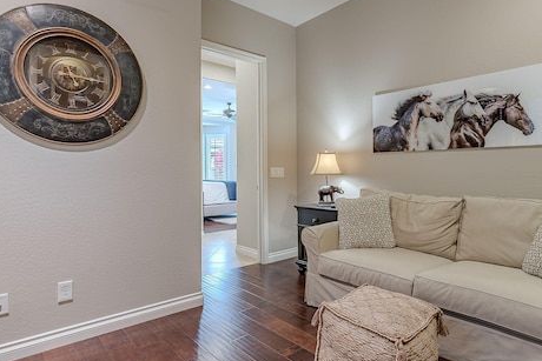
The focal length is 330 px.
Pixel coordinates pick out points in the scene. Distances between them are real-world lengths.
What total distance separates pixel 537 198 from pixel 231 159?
349 inches

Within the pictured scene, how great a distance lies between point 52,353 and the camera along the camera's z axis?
2.17 metres

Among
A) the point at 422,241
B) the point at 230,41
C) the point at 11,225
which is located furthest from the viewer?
the point at 230,41

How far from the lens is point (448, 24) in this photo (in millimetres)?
2651

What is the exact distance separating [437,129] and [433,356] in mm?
1897

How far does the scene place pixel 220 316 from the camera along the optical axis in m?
2.58

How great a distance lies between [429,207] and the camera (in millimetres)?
2502

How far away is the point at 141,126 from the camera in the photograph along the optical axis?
2.50 meters

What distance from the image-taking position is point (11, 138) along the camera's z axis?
2.06 meters

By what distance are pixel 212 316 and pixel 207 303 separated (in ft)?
0.87

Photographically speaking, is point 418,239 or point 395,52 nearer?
point 418,239

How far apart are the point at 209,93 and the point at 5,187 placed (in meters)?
5.45

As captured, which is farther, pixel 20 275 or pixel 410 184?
pixel 410 184

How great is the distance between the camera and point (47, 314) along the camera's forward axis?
221 centimetres

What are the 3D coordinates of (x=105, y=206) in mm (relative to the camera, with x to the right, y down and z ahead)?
(-1127, 173, 2378)

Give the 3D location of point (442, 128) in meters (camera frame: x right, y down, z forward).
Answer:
(1.48, -0.45, 2.71)

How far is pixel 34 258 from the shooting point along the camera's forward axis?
216 centimetres

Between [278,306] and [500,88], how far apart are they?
2.43 meters

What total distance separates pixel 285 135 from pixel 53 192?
100 inches

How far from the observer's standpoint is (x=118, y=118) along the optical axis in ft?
7.81

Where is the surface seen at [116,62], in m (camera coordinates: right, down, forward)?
(-1.07, -0.82, 2.35)

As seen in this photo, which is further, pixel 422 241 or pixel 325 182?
pixel 325 182

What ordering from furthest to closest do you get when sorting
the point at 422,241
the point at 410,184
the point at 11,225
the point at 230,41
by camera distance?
1. the point at 230,41
2. the point at 410,184
3. the point at 422,241
4. the point at 11,225
